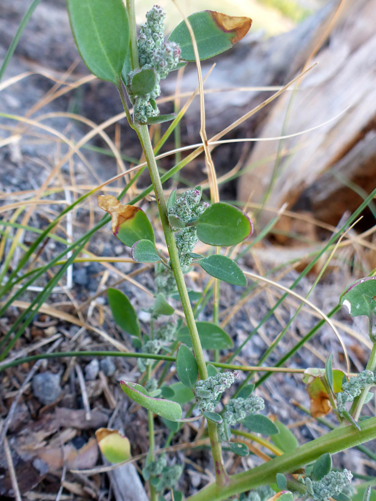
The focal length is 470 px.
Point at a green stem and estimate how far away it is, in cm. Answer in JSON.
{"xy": [180, 289], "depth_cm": 12.3}
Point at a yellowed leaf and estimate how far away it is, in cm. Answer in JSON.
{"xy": [116, 210], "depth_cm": 12.1}
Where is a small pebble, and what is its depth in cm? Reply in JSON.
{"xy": [47, 387], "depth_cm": 19.3}
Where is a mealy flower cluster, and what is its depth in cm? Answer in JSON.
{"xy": [152, 60], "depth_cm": 10.6}
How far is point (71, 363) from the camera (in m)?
0.20
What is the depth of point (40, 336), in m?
0.21
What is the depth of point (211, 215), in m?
0.12
